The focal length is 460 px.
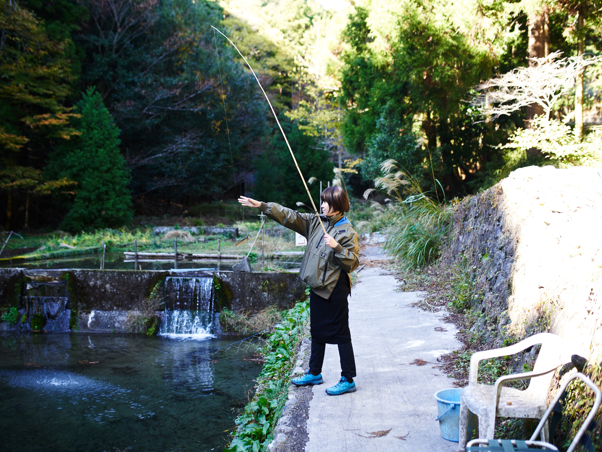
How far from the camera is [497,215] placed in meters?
5.73

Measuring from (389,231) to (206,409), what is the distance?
6020 millimetres

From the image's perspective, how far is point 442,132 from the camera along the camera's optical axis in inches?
615

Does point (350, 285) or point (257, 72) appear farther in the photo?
point (257, 72)

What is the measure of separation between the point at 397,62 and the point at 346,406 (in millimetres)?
10956

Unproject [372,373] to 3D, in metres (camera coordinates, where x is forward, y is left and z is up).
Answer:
(4.11, -0.64, -1.31)

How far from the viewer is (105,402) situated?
215 inches

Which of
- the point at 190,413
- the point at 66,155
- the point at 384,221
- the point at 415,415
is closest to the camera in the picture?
the point at 415,415

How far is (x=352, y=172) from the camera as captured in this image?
27.9 metres

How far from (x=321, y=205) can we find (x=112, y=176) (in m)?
17.5

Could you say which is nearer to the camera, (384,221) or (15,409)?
(15,409)

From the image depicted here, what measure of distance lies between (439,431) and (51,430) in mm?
4092

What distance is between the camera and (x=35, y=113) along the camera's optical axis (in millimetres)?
17992

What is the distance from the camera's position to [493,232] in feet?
18.7

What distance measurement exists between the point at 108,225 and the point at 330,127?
471 inches

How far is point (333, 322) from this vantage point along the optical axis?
348 cm

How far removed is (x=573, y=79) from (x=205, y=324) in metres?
10.6

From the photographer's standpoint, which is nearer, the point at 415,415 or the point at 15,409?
the point at 415,415

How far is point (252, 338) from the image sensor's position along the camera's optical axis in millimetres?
8228

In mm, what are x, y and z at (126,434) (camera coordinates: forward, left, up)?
(4700, 1795, -2138)

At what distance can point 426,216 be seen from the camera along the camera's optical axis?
884 cm

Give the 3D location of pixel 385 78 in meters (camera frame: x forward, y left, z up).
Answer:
(14.63, -2.68, 4.69)

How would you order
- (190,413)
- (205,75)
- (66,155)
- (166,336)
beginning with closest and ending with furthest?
(190,413)
(166,336)
(66,155)
(205,75)
